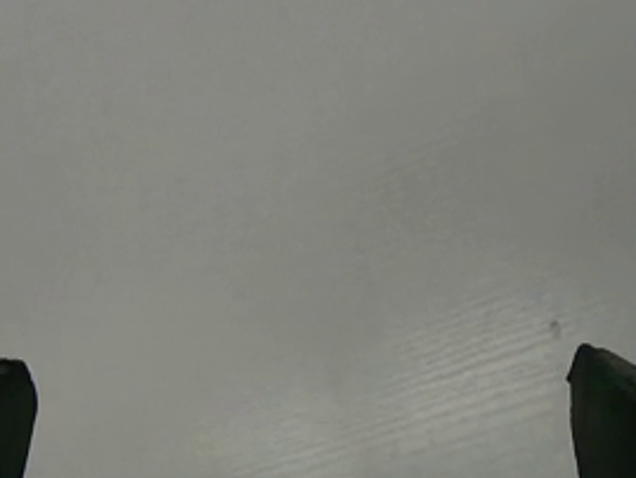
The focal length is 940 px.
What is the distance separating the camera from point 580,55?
0.332 m

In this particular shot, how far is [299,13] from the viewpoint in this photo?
0.393 m

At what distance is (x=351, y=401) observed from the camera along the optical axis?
1.173 ft

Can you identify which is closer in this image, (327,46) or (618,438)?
(618,438)

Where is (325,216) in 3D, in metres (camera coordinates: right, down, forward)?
(0.003, -0.009, 0.374)

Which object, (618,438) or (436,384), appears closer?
(618,438)

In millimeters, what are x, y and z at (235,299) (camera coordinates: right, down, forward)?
(-34, 25, 390)

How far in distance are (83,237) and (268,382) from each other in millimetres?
121

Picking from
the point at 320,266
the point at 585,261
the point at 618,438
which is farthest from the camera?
the point at 320,266

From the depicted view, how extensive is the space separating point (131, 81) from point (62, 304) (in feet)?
0.355

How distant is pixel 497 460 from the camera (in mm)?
327

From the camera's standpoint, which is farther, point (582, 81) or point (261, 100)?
point (261, 100)

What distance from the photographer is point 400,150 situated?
0.361m

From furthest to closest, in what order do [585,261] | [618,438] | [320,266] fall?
[320,266]
[585,261]
[618,438]

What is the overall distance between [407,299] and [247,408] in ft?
0.271

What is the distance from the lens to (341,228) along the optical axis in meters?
0.370

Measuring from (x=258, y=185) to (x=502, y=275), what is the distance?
0.371ft

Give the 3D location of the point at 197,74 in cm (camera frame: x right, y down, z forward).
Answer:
(-5.3, -7.3, 41.6)

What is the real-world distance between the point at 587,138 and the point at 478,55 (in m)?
0.054

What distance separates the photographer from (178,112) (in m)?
0.418

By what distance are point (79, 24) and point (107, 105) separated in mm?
47

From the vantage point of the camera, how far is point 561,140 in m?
0.331

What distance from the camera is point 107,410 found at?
416 mm
